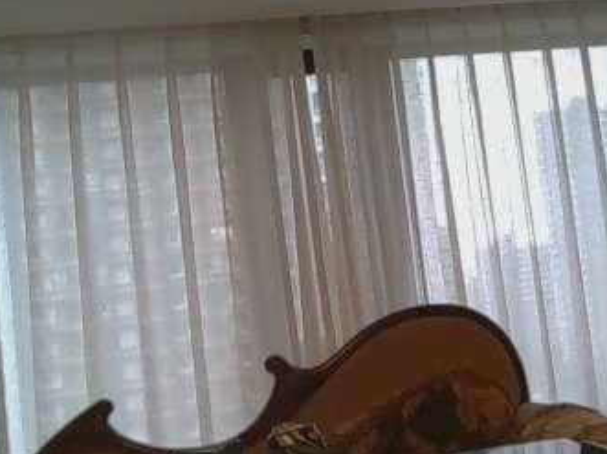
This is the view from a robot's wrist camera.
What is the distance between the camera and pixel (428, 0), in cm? 285.1 cm
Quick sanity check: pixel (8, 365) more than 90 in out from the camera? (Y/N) Y
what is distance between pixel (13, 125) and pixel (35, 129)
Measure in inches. 3.4 in
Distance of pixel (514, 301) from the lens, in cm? 297.6 cm
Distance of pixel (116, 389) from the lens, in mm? 2884 mm
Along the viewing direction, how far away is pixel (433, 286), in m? 2.989 m
